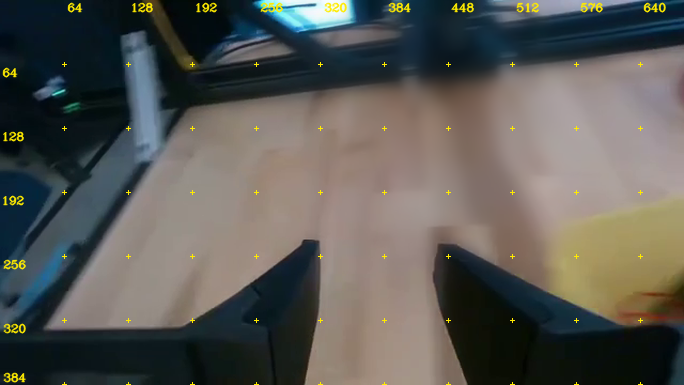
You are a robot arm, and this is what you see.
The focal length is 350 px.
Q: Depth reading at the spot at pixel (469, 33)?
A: 380mm
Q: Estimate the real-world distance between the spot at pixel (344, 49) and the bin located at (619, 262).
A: 373mm
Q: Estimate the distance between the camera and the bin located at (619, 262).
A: 198mm
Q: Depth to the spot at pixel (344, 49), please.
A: 448mm
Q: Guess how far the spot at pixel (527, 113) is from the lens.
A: 343mm
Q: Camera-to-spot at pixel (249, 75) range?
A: 485mm
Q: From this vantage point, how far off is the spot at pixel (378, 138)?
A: 361mm
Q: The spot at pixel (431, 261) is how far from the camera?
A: 257mm
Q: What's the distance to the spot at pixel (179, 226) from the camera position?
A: 333mm
